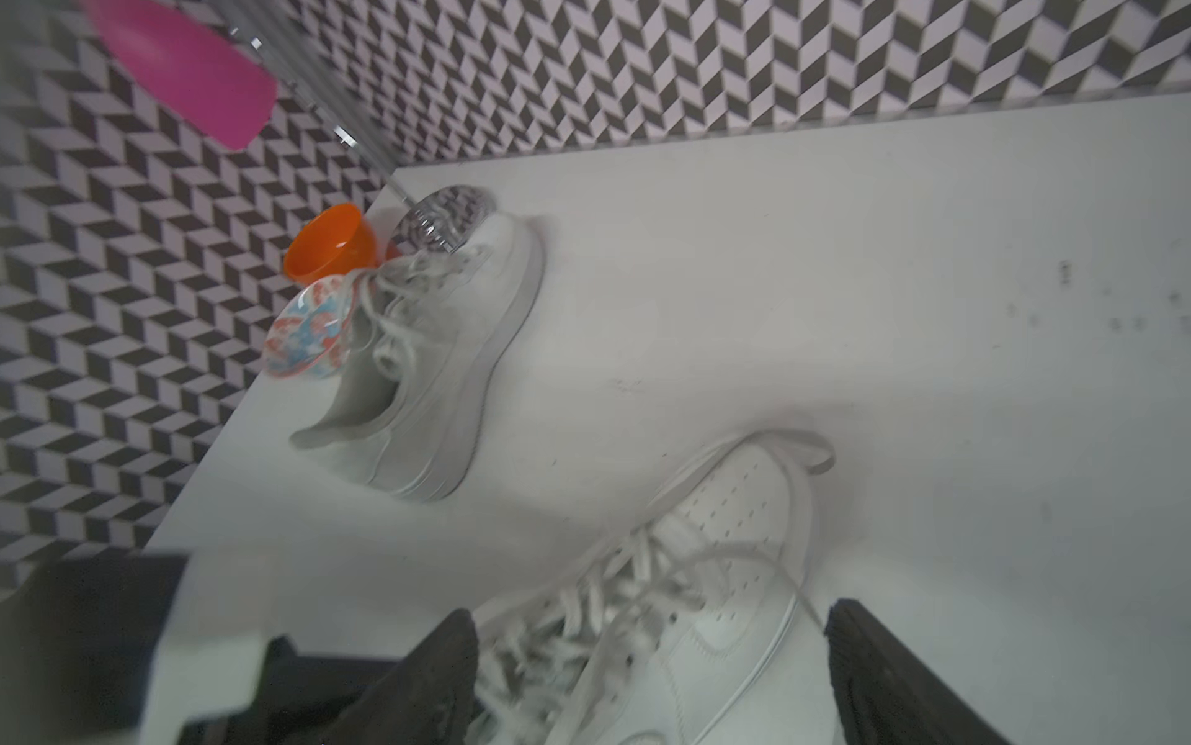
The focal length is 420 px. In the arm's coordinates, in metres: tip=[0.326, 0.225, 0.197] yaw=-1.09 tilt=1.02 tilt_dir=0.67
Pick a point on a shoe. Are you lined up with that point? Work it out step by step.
Shoe: at (676, 658)
Where the gripper would land if lowered vertically: (712, 639)
Error right in the image ≈ -0.018 m
Error up in the image ≈ -0.007 m
Image right, in the arm's axes = (cos(yaw), sin(yaw)) = (cos(-1.09), sin(-1.09)) = (0.462, -0.887)
Image up, in the arm's axes = (-sin(yaw), cos(yaw)) = (0.887, 0.462)
Move = error right * image right + error up * image up = -0.018 * (0.462, -0.887) + (-0.007) * (0.887, 0.462) = (-0.015, 0.013) m
Target = tip + move = (0.326, 0.225) + (-0.015, 0.013) = (0.311, 0.238) m
Length of the move = sqrt((-0.015)^2 + 0.013^2) = 0.01985 m
Lined up (within 0.02 m)? 0.01985 < 0.02, so yes
